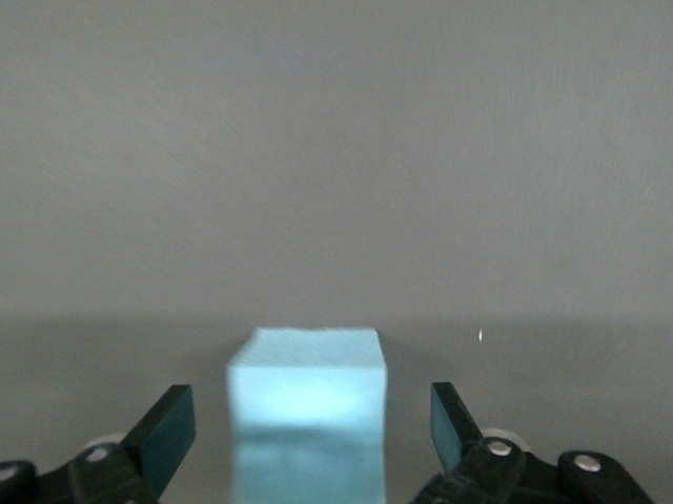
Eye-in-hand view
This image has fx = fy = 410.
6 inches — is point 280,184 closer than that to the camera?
no
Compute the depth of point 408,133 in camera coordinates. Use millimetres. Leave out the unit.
206
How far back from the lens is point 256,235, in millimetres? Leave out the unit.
209
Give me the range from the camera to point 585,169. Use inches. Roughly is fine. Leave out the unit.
8
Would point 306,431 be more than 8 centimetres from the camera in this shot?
yes
